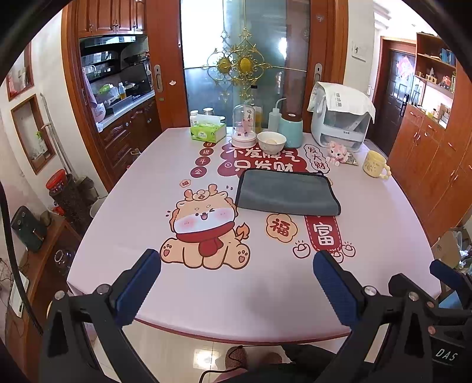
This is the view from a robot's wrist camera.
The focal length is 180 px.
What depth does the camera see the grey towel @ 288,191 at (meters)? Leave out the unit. 0.518
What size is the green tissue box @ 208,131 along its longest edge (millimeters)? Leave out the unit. 159
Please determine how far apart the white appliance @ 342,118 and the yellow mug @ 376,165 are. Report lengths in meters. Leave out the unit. 0.250
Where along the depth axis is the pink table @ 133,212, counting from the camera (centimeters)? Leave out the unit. 47.9
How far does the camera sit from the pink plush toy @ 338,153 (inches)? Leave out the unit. 24.2
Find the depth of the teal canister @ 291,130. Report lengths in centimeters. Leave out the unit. 66.4
